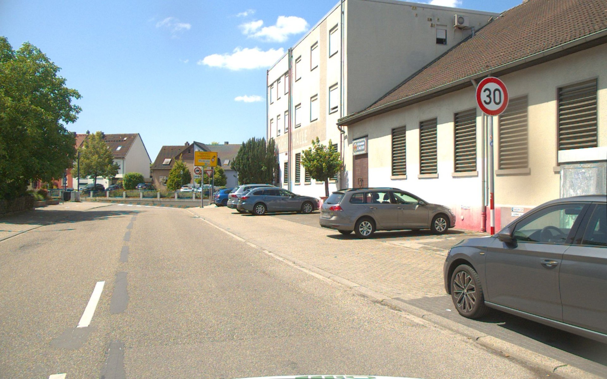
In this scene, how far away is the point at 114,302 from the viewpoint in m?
6.79

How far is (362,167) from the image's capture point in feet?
86.9

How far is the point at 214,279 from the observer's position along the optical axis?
869 centimetres

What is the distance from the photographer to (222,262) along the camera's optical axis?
1065 cm

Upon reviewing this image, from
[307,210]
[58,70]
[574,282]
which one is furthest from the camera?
[58,70]

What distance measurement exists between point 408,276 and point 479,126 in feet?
31.5

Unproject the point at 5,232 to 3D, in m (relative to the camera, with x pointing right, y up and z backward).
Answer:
(-11.28, -1.65, -18.97)

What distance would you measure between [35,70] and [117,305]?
2461cm

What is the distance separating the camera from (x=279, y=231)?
58.5ft

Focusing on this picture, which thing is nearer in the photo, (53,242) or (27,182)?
(53,242)

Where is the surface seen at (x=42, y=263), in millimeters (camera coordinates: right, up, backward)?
(-5637, -1556, -10804)

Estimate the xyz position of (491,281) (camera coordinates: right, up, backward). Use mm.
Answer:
(2091, -1037, -5847)

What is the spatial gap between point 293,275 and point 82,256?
5.49m

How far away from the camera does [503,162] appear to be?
16.0m

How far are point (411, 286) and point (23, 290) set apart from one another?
603 centimetres

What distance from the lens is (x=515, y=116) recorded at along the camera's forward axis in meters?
15.7

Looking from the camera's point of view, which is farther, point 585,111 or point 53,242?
point 53,242

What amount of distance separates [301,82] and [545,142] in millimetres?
23758

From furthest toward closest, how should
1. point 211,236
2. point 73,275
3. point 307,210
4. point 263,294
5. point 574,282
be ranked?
point 307,210
point 211,236
point 73,275
point 263,294
point 574,282

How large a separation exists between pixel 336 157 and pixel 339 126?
5.64 ft

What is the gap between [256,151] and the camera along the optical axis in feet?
135

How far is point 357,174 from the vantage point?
2704 cm

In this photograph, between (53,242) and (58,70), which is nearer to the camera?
(53,242)
